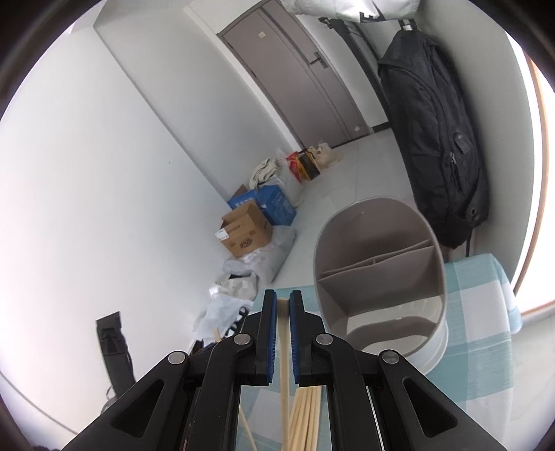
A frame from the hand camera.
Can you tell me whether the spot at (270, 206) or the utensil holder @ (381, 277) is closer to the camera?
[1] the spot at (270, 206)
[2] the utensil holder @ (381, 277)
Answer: [2] the utensil holder @ (381, 277)
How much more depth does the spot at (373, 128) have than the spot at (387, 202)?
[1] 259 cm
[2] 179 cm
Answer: [2] 179 cm
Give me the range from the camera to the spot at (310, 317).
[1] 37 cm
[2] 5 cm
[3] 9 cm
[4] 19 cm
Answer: [3] 9 cm
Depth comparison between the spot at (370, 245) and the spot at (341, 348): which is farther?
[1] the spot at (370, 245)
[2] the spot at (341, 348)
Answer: [1] the spot at (370, 245)
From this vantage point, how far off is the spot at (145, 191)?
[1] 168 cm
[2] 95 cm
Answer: [2] 95 cm
